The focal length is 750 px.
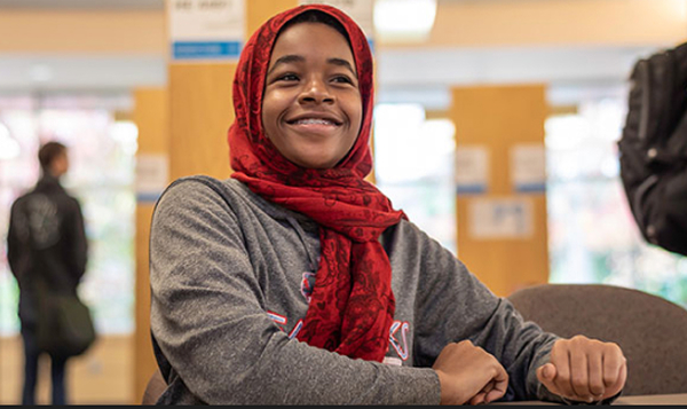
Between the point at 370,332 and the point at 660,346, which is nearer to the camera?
the point at 370,332

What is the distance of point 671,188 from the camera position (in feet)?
3.77

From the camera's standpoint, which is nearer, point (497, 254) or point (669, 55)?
point (669, 55)

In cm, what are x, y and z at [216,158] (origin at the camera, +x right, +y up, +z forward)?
(-42, 15, 246)

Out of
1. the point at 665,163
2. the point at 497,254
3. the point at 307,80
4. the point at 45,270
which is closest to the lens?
the point at 665,163

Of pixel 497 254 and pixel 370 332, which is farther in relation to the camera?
pixel 497 254

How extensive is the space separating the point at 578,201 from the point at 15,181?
22.9 ft

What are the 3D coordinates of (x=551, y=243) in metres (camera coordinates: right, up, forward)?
(2.66, -0.50, 9.60)

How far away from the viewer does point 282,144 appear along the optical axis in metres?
1.56

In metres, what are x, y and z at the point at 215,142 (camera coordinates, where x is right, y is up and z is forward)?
(-0.42, 0.20, 2.46)

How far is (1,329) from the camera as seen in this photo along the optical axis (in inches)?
344

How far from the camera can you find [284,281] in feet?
4.58

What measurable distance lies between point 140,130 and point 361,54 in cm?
398

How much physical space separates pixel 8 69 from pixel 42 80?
24.0 inches

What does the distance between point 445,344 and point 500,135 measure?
4154 mm

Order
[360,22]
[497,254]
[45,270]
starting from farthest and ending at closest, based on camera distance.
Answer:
[497,254] → [45,270] → [360,22]

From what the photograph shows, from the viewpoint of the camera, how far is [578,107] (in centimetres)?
971

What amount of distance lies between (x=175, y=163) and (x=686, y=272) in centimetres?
846

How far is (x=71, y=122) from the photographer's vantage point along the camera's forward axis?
9.23m

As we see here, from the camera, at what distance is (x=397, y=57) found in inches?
319

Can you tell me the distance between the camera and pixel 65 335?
14.3 ft

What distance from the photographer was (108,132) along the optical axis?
30.4 feet

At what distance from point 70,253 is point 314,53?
379cm
